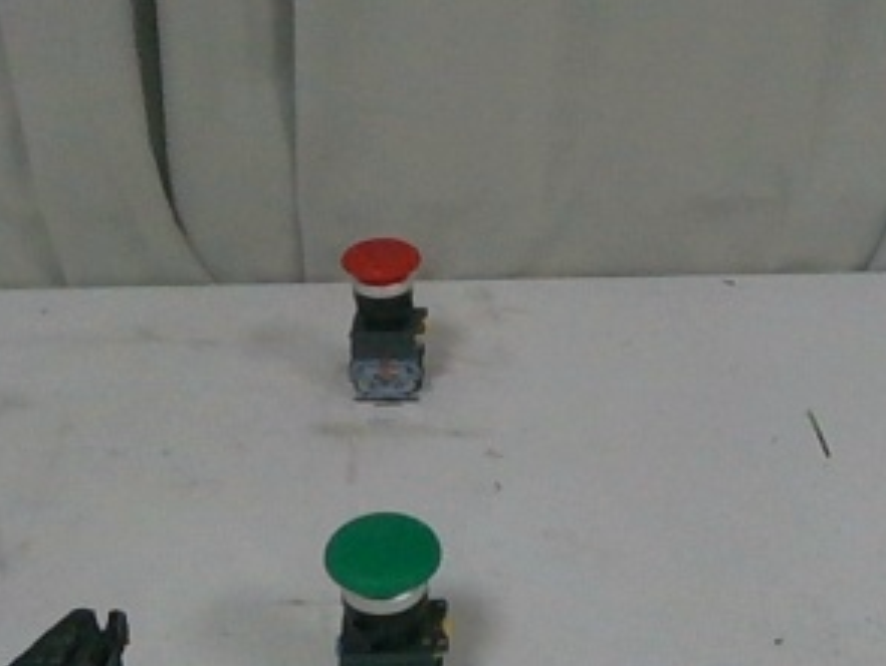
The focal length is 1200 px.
[request] I'm about to grab the green button at (384,556). How wide is it?
(A) 6.0 centimeters
(B) 1.4 centimeters
(C) 2.2 centimeters
(D) 3.7 centimeters
[reply] (D) 3.7 centimeters
[request] Depth to the red-capped button at (378,263), please.
(A) 99.6 centimeters
(B) 57.6 centimeters
[reply] (B) 57.6 centimeters
[request] Based on this photo, what's the distance between the green button at (384,556) and the red-capped button at (378,263)?
(A) 31.7 centimeters
(B) 21.3 centimeters
(C) 14.2 centimeters
(D) 9.5 centimeters
[reply] (B) 21.3 centimeters
